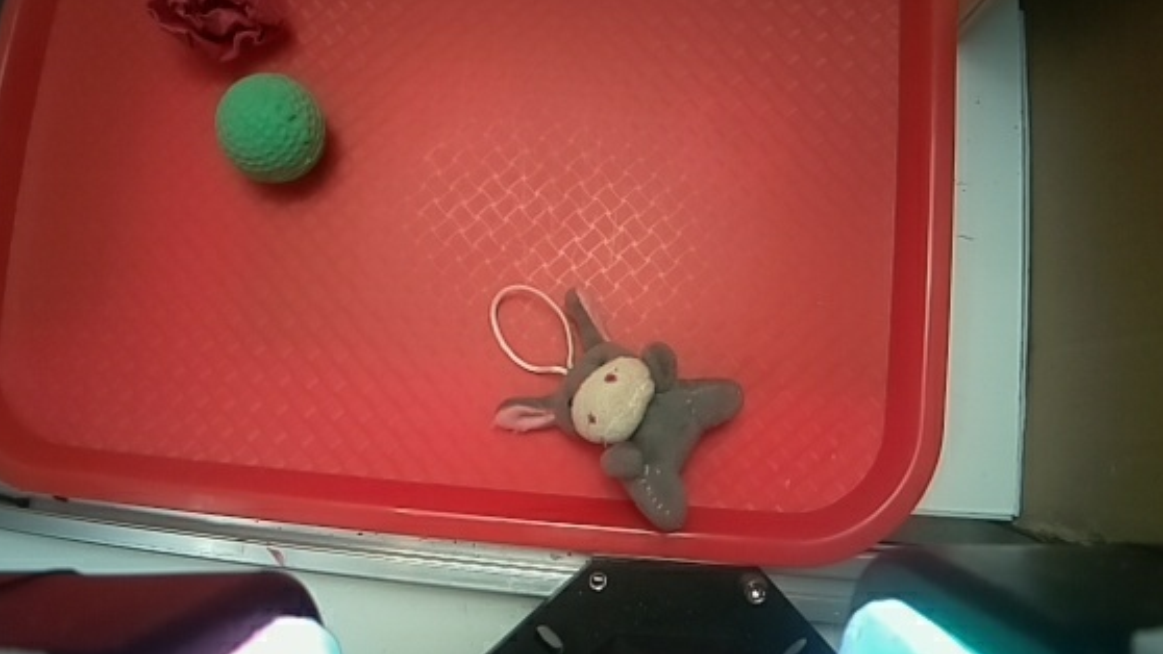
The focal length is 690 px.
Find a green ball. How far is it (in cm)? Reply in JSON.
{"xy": [269, 130], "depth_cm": 25.0}
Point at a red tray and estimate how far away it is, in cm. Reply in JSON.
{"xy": [457, 3], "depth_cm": 28.8}
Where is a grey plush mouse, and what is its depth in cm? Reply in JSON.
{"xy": [626, 403], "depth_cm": 24.1}
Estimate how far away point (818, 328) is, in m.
0.276
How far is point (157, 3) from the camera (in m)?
0.256
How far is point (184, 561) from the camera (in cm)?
28.0
